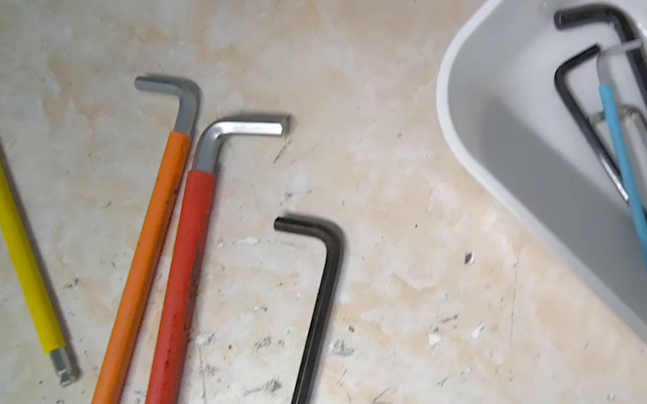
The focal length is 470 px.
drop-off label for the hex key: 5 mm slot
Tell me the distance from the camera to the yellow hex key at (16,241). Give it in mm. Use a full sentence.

Relative to the camera, the yellow hex key at (16,241) sits at a depth of 332 mm.

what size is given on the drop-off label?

5 mm

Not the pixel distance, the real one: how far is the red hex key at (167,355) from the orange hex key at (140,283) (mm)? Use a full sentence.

The straight-line distance between the red hex key at (167,355) and the orange hex key at (140,283) is 43 mm.

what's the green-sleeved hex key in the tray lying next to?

the sleeved hex key in the tray is blue, not green, and it's lying next to some bare dark hex keys.

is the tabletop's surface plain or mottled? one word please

mottled

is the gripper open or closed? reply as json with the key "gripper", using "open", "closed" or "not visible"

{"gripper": "not visible"}

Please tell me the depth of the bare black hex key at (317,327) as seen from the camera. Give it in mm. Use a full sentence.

The bare black hex key at (317,327) lies at roughly 272 mm from the camera.

